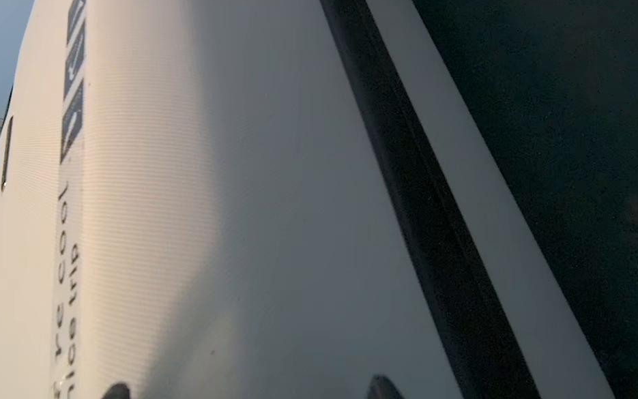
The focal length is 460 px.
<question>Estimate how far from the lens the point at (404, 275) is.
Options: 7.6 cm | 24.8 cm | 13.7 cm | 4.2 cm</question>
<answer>13.7 cm</answer>
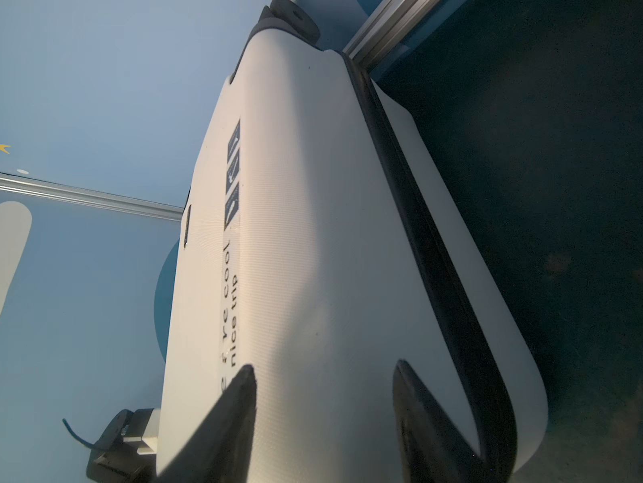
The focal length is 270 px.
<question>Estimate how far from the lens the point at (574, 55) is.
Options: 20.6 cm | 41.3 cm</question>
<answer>20.6 cm</answer>
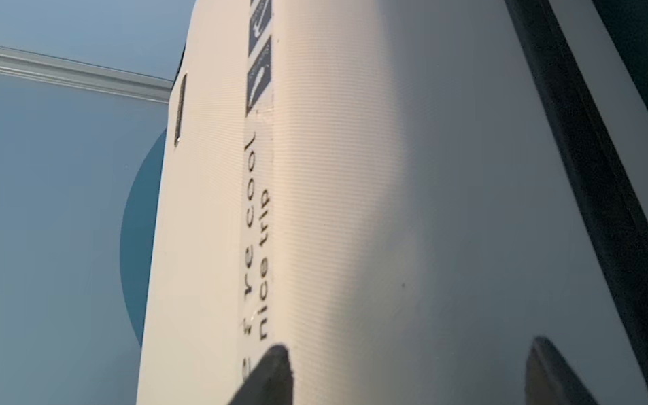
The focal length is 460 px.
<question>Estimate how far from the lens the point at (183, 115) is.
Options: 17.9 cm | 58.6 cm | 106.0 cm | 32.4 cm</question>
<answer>32.4 cm</answer>
